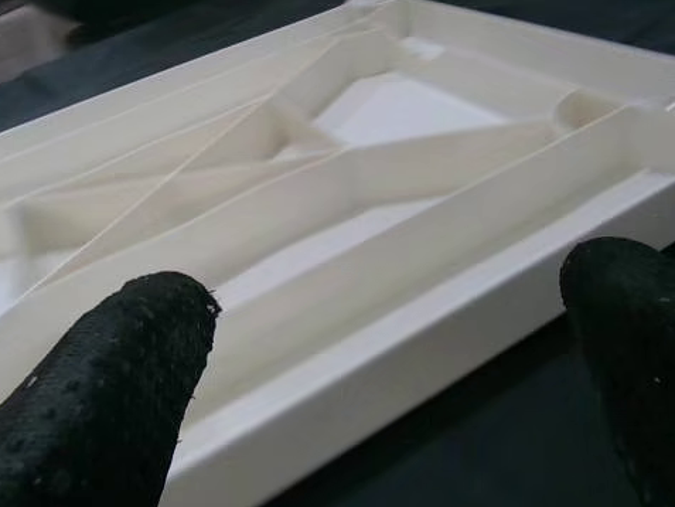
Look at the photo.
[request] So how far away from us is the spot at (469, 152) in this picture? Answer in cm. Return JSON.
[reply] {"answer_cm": 25.4}
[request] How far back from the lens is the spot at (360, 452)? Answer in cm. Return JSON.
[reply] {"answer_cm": 17.7}
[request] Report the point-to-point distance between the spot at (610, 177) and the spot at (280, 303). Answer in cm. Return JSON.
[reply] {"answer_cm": 14.7}
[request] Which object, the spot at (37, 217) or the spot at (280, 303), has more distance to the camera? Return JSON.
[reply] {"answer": "spot at (37, 217)"}
